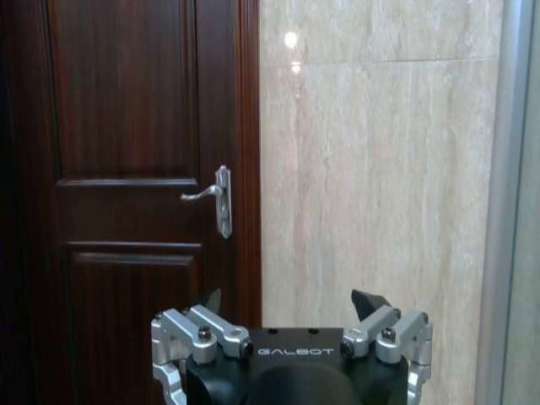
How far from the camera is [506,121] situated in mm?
557

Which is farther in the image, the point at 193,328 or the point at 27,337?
the point at 27,337

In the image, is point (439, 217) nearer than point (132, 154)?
Yes

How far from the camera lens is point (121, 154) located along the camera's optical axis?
2.502 ft

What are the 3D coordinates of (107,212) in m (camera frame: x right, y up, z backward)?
(-0.478, -0.012, -0.782)

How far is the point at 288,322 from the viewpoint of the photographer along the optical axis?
0.661 m

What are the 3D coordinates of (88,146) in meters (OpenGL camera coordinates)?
(-0.526, 0.128, -0.770)

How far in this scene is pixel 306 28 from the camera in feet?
1.944

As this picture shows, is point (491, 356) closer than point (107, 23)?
Yes

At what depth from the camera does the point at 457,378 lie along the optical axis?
64.4 cm

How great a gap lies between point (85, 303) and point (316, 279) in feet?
2.284

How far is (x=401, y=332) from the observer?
135 mm

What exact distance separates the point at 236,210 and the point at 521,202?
590mm

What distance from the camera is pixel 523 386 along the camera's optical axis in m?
0.594

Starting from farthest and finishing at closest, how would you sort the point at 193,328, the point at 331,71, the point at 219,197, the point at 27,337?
1. the point at 27,337
2. the point at 219,197
3. the point at 331,71
4. the point at 193,328

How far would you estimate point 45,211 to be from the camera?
31.43 inches

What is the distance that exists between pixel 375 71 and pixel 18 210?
39.92 inches

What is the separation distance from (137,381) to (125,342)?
100mm

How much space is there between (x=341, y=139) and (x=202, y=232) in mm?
416

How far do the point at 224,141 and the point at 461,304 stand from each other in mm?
646

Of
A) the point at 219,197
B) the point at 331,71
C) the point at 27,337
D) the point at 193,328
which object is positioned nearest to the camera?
the point at 193,328

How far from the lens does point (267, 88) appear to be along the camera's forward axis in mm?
611

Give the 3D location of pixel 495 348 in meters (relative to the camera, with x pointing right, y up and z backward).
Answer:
(0.484, -0.232, -0.593)
